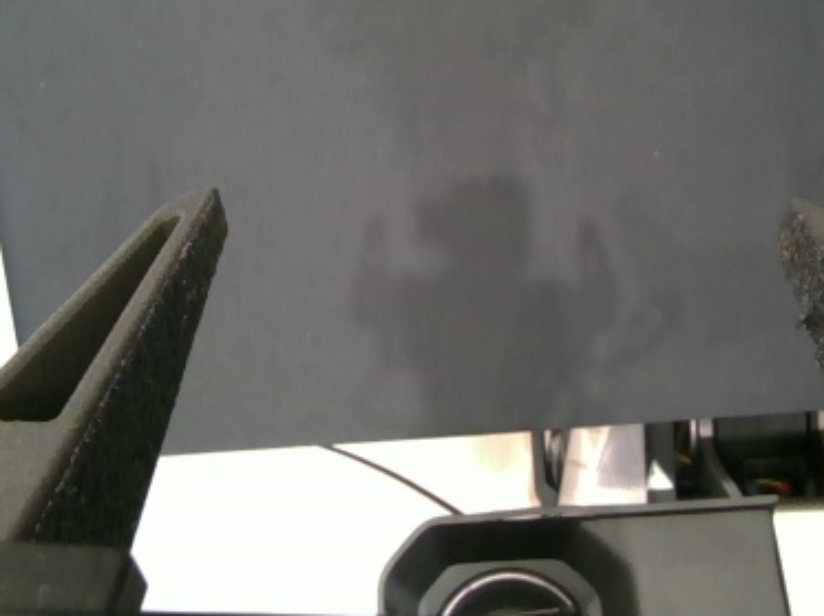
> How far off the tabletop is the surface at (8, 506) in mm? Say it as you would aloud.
three hundred seven millimetres
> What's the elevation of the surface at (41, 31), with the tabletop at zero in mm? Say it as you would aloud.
zero millimetres
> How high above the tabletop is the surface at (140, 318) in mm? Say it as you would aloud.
two hundred eighty-one millimetres
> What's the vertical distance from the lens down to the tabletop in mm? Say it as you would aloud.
three hundred sixty-eight millimetres
